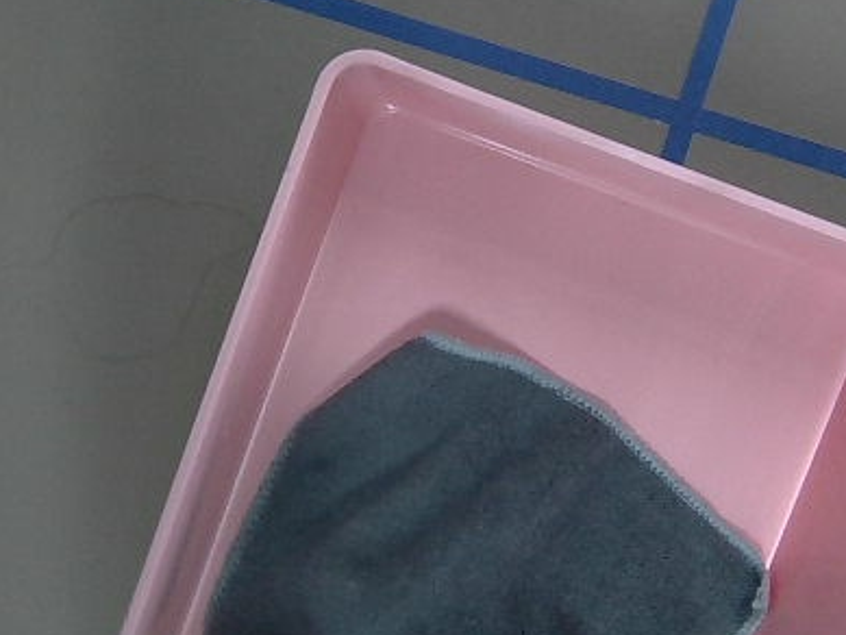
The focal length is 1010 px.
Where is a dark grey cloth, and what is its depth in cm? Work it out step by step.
Location: (475, 583)
Edge pixels: (233, 552), (755, 552)
Size in pixels = 755 - 233 = 522 px
True size: about 21.6 cm
Distance from the camera = focal length * true size / size in pixels = 1010 * 21.6 / 522 = 41.8 cm
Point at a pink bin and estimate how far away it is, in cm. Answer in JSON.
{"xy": [836, 383], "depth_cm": 41.5}
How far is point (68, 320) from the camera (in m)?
0.41
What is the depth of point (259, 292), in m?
0.32
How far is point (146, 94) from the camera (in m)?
0.40
